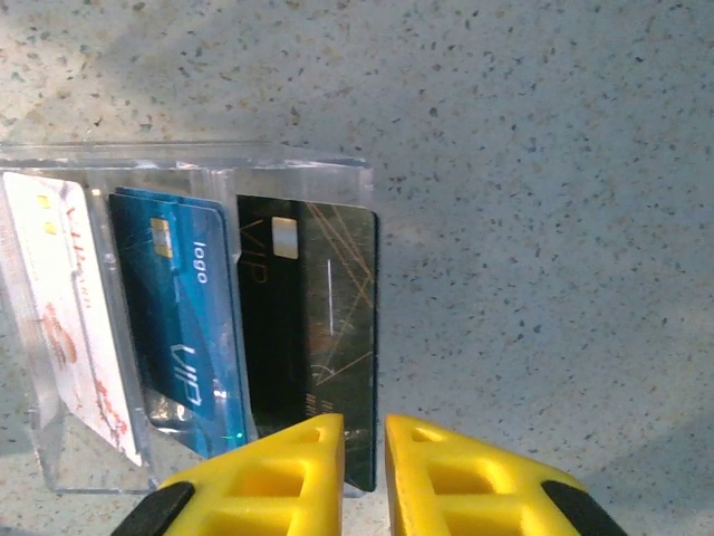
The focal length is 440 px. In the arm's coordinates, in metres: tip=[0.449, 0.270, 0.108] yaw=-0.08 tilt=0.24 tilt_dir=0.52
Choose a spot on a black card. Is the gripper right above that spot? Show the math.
Black card: pixel (307, 335)
Where the gripper would land: (342, 366)
Gap right in the image: about -0.009 m
Gap up in the image: about 0.006 m
Image right, in the arm's axes = (cos(yaw), sin(yaw)) = (cos(-0.08), sin(-0.08)) = (0.997, -0.080)
Image up, in the arm's axes = (-sin(yaw), cos(yaw)) = (0.080, 0.997)
Move = gap right * image right + gap up * image up = -0.009 * (0.997, -0.080) + 0.006 * (0.080, 0.997) = (-0.008, 0.007) m
Target = tip + move = (0.449, 0.270) + (-0.008, 0.007) = (0.441, 0.277) m
Distance to move = sqrt((-0.008)^2 + 0.007^2) = 0.011 m
Lined up (within 0.02 m)? 0.011 < 0.02, so yes
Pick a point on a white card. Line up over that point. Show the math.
White card: pixel (61, 324)
Where the gripper would land: (342, 366)
Gap right in the image: about -0.085 m
Gap up in the image: about 0.004 m
Image right, in the arm's axes = (cos(yaw), sin(yaw)) = (cos(-0.08), sin(-0.08)) = (0.997, -0.080)
Image up, in the arm's axes = (-sin(yaw), cos(yaw)) = (0.080, 0.997)
Move = gap right * image right + gap up * image up = -0.085 * (0.997, -0.080) + 0.004 * (0.080, 0.997) = (-0.084, 0.011) m
Target = tip + move = (0.449, 0.270) + (-0.084, 0.011) = (0.365, 0.281) m
Distance to move = sqrt((-0.084)^2 + 0.011^2) = 0.085 m
Lined up to begin with (within 0.02 m)? 0.085 >= 0.02, so no
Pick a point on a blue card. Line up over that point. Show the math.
Blue card: pixel (179, 313)
Where the gripper would land: (342, 366)
Gap right in the image: about -0.045 m
Gap up in the image: about 0.011 m
Image right, in the arm's axes = (cos(yaw), sin(yaw)) = (cos(-0.08), sin(-0.08)) = (0.997, -0.080)
Image up, in the arm's axes = (-sin(yaw), cos(yaw)) = (0.080, 0.997)
Move = gap right * image right + gap up * image up = -0.045 * (0.997, -0.080) + 0.011 * (0.080, 0.997) = (-0.044, 0.015) m
Target = tip + move = (0.449, 0.270) + (-0.044, 0.015) = (0.405, 0.285) m
Distance to move = sqrt((-0.044)^2 + 0.015^2) = 0.046 m
Lined up to begin with (within 0.02 m)? 0.046 >= 0.02, so no
